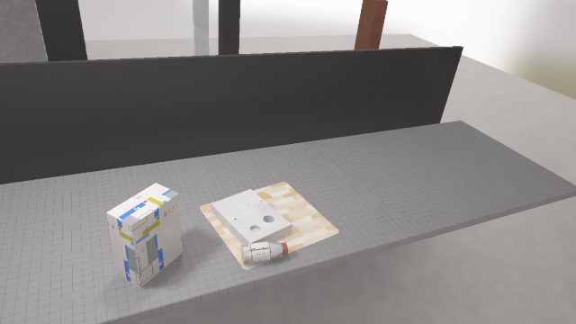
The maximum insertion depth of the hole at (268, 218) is 2.0 cm.
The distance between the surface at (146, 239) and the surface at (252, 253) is 24.8 cm.
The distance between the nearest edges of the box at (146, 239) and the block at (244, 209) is 13.8 cm.
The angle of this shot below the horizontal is 31 degrees.
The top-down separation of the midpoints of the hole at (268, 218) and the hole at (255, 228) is 5.5 cm.
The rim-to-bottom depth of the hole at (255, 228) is 1.1 cm.
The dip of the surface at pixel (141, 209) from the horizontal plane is 0 degrees.
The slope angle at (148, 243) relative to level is 90 degrees.
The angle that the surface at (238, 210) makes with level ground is 0 degrees.
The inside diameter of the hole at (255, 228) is 2.8 cm.
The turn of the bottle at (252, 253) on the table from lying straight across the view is 16 degrees.
